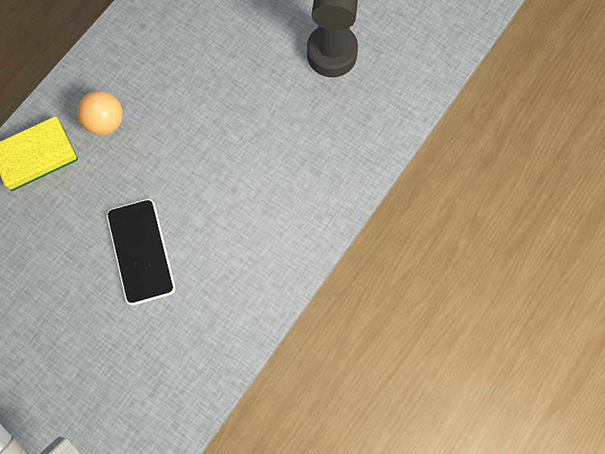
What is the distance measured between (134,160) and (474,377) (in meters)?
1.13

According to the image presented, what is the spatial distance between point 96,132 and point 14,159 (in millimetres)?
129

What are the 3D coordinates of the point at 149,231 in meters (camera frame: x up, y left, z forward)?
(-0.007, 0.228, 1.075)

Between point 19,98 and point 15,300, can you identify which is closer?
point 15,300

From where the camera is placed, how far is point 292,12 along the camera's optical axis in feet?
3.90

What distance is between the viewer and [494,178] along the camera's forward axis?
2.00 meters

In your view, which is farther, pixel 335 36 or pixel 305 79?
pixel 305 79

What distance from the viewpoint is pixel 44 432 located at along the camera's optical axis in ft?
3.29

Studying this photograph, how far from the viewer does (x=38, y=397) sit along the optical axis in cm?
101.5

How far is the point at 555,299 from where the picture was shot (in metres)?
1.91

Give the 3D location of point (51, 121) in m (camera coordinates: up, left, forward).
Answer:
(0.161, 0.384, 1.107)

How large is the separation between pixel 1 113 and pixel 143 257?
123.7 centimetres

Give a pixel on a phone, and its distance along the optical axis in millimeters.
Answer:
[140, 252], 1066 millimeters

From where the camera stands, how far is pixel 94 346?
1.03m

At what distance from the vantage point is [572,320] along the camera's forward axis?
1.89 m

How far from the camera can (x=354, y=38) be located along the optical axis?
1135 millimetres

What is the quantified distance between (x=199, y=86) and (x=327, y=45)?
0.22 m
